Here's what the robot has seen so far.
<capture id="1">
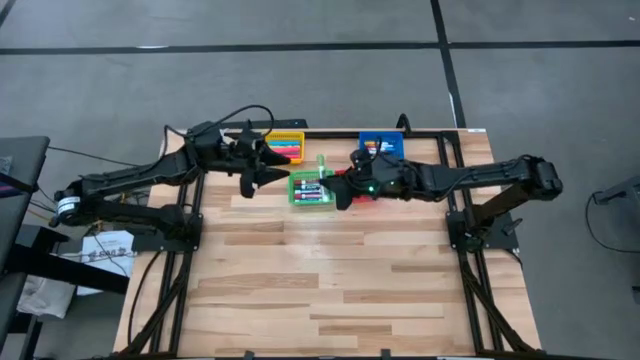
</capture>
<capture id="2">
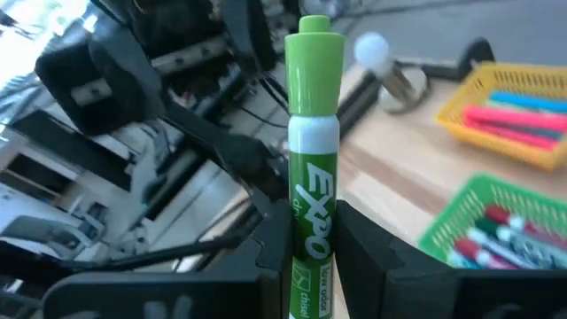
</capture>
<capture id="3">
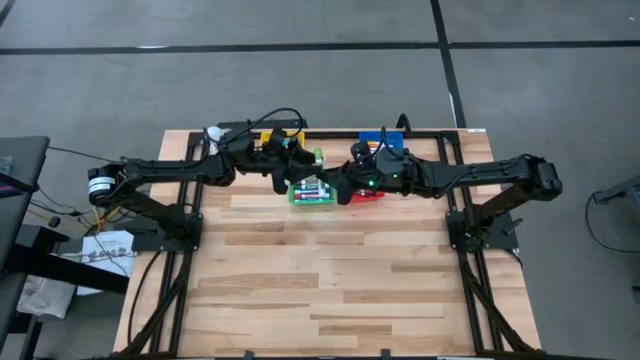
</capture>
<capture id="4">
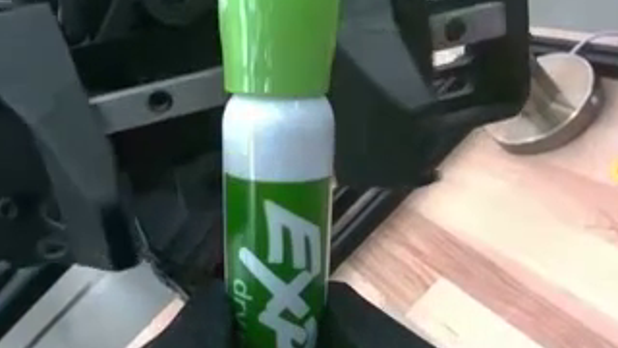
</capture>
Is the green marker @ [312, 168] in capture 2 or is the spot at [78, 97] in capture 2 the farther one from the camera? the spot at [78, 97] in capture 2
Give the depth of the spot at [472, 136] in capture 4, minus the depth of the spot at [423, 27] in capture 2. -150.7 centimetres
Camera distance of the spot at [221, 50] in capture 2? 21.2 centimetres
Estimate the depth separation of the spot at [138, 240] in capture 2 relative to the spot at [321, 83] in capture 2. 298.3 centimetres
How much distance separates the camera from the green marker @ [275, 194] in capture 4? 8.7 centimetres
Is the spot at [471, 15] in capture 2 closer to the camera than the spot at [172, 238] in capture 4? no
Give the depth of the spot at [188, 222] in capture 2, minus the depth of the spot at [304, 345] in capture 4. 264.3 centimetres
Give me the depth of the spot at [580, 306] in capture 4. 44.4 centimetres
